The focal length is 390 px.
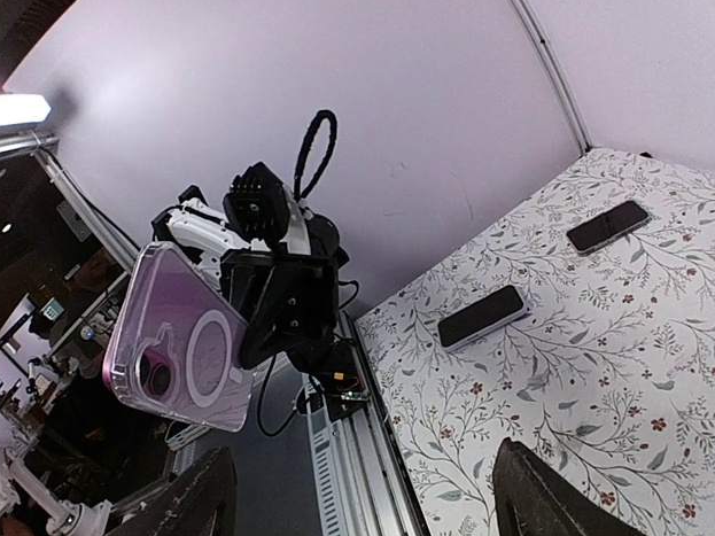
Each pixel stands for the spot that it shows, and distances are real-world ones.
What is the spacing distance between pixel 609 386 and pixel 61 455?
12.470ft

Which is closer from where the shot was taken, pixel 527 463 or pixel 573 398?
pixel 527 463

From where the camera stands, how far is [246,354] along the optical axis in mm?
247

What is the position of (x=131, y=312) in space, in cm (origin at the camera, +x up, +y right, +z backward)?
(-1.8, -9.3, -14.2)

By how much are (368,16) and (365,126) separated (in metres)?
0.232

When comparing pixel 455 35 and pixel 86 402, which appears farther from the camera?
pixel 86 402

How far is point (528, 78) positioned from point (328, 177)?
1.699 ft

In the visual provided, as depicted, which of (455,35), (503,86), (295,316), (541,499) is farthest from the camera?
(503,86)

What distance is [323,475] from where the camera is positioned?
0.535 m

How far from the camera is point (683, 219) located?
46.8 centimetres

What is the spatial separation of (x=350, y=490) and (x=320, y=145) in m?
0.620

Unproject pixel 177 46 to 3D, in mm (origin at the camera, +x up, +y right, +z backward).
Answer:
(429, -349, -621)

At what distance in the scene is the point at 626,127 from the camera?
26.30 inches

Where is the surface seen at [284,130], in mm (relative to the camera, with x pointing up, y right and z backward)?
(271, -144, -730)

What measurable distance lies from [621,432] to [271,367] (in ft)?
2.349

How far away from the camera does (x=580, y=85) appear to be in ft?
2.369

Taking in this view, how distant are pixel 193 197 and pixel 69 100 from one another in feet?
1.399

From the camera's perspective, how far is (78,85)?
0.600 meters

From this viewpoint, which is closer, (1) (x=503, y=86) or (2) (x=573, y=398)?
(2) (x=573, y=398)

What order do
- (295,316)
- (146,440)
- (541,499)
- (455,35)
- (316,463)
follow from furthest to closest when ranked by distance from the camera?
(146,440), (455,35), (316,463), (295,316), (541,499)

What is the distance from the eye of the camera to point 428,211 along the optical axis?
85.0 cm

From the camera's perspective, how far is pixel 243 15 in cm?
62.4

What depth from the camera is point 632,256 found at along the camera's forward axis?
49.5 centimetres
